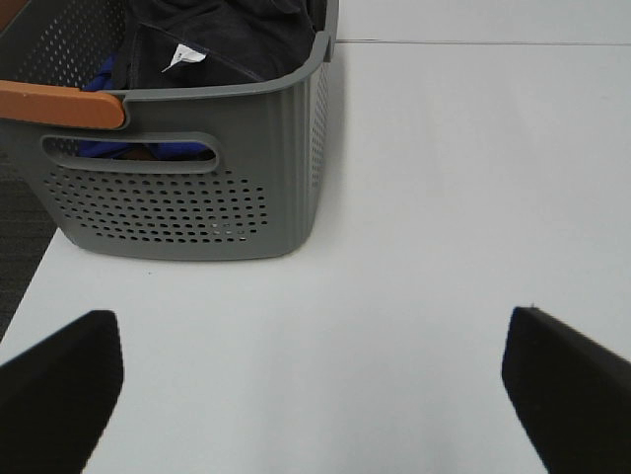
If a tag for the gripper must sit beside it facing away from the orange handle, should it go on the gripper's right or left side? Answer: Right
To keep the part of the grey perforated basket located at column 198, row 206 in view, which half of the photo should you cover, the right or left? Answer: Right
